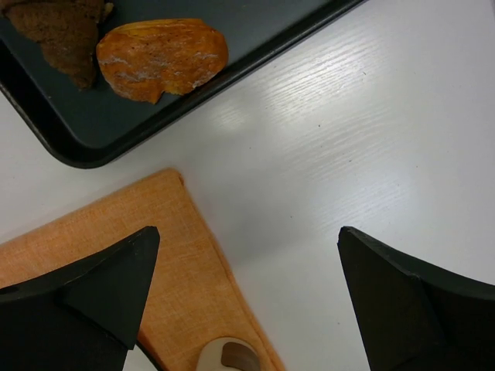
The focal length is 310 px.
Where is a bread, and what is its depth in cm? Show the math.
Position in the image: (150, 58)
Edges: (103, 74), (224, 38)
Size in pixels = √((224 − 103)² + (74 − 38)²) = 126 px
True size ≈ 10.1 cm
Distance from the camera = focal length × true size / size in pixels = 310 × 10.1 / 126 = 24.8 cm
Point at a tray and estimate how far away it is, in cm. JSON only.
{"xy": [87, 127], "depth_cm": 27.2}
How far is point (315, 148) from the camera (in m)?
0.277
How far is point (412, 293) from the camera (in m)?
0.080
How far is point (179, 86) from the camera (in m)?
0.254
